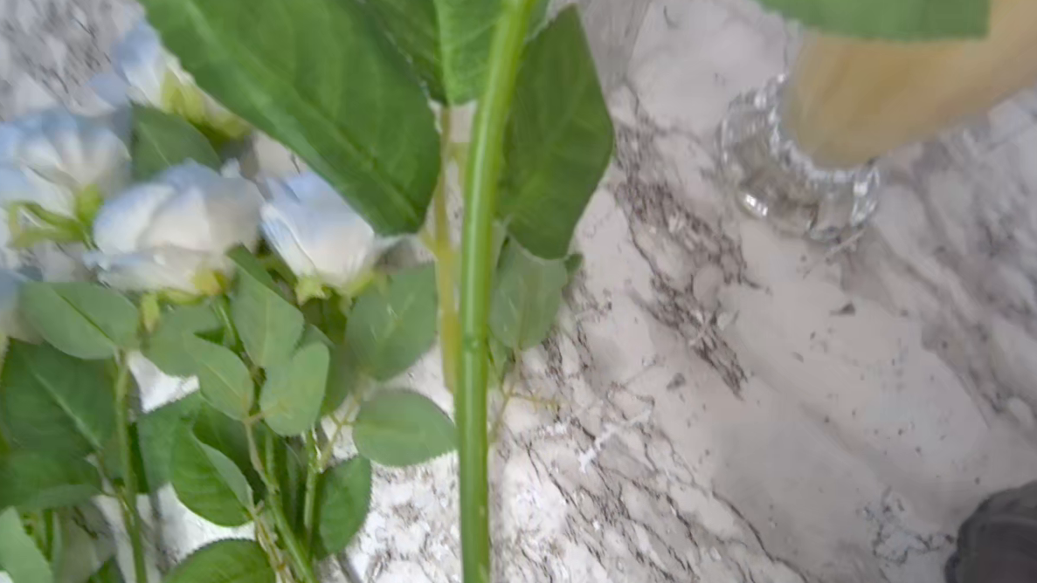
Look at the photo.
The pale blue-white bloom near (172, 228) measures 68 mm across.
